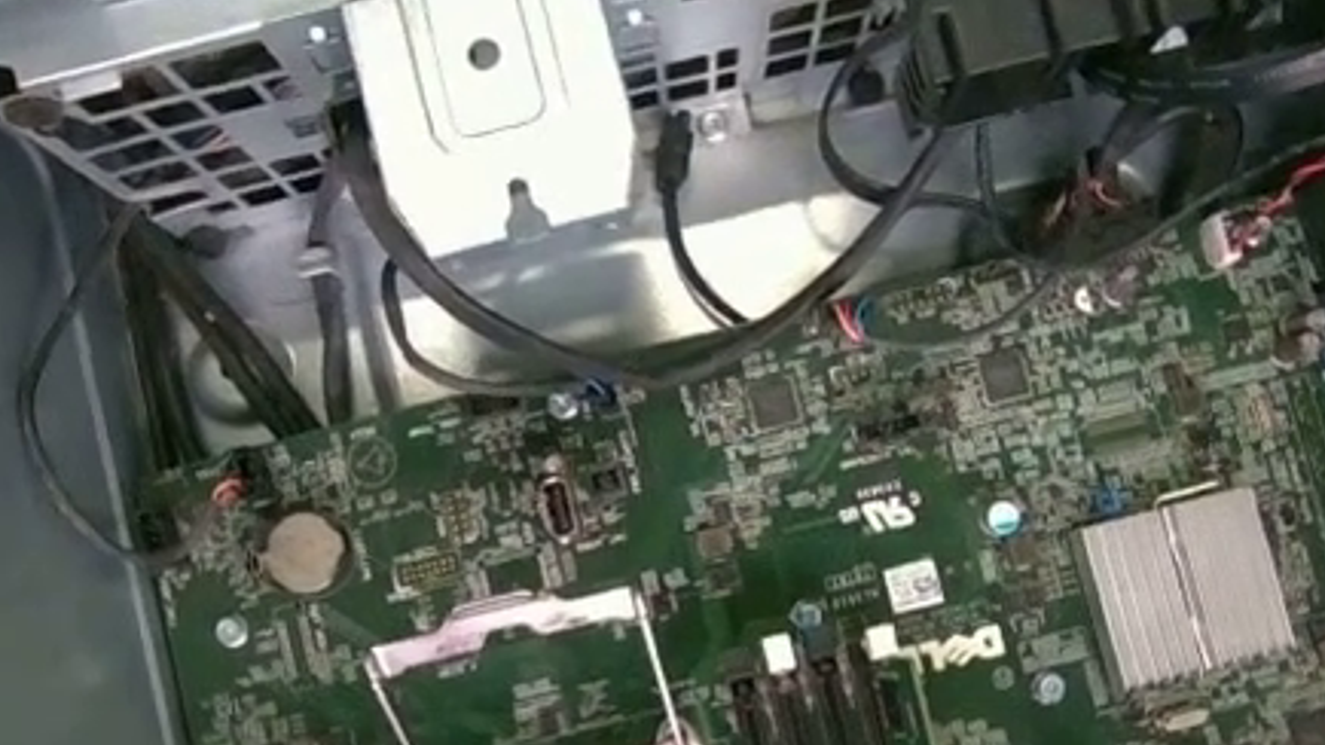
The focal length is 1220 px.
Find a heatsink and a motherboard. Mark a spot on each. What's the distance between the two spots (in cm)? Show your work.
Heatsink: pixel (1183, 578), depth ≈ 29.5 cm
Motherboard: pixel (1054, 575), depth ≈ 30.3 cm
Difference in the image plane ≈ 2.9 cm
Depth difference = 30.3 - 29.5 = 0.8 cm
Straight-line distance = sqrt(difference in the image plane^2 + depth difference^2) = sqrt(2.9^2 + 0.8^2) = 3.0 cm
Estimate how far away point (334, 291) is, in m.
0.32
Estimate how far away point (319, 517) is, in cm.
30.2
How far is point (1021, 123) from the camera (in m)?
0.30
